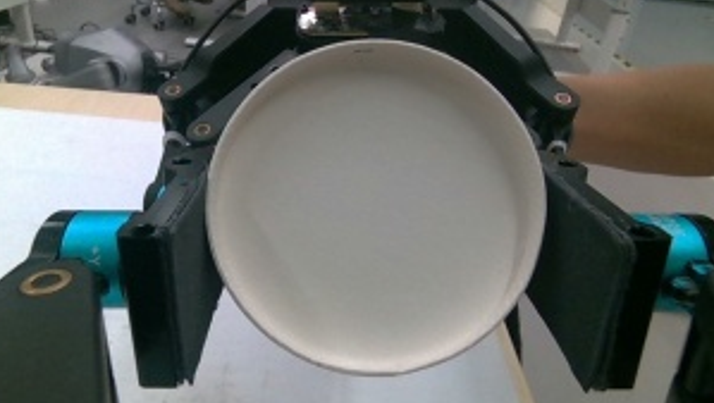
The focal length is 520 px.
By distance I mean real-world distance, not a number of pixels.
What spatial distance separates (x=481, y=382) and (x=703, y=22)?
209.47 inches

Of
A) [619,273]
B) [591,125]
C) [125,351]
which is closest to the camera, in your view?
[619,273]

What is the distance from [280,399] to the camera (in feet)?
0.920

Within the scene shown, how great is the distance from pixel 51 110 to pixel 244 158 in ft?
1.853

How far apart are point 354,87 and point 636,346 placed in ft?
0.201

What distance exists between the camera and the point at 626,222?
8.1cm

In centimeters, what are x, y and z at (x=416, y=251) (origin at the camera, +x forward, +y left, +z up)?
(9.2, -1.0, -0.9)

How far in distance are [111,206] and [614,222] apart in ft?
1.310

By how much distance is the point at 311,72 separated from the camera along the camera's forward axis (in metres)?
0.091

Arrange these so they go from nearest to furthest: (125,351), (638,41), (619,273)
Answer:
(619,273) → (125,351) → (638,41)

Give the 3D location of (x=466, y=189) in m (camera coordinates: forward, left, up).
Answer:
(0.094, -0.019, 0.002)

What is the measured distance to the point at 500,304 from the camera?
89 mm

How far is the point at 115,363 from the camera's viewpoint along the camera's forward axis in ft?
0.926

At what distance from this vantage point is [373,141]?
3.70 inches

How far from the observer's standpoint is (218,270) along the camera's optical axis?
9.4 centimetres

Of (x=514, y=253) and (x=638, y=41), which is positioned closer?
(x=514, y=253)

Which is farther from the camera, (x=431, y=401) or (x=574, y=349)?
(x=431, y=401)

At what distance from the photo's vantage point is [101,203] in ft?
1.322

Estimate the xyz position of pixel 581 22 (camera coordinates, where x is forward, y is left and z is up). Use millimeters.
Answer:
(3217, -1371, 1103)

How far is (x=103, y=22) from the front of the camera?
2872 mm

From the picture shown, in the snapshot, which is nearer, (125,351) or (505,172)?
(505,172)

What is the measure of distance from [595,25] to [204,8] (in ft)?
8.005
